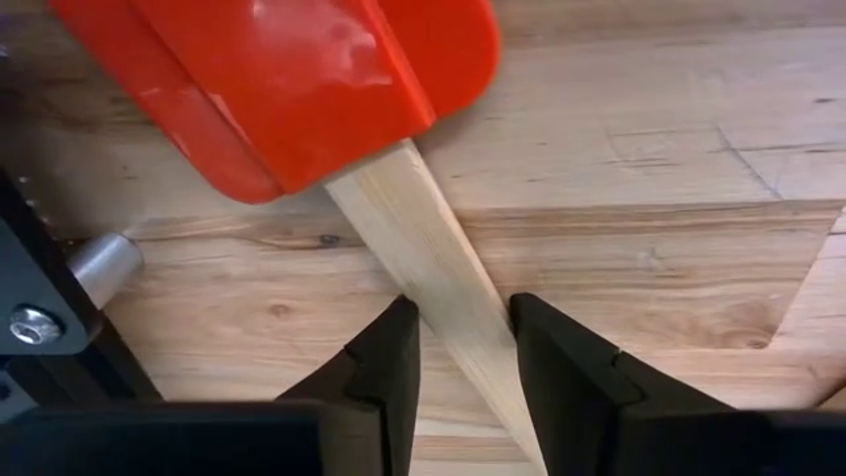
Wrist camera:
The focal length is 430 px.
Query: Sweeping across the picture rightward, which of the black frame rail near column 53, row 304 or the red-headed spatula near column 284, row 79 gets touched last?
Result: The red-headed spatula.
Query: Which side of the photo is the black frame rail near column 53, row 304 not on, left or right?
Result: Right.
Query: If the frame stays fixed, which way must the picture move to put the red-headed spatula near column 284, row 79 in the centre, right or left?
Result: Right.
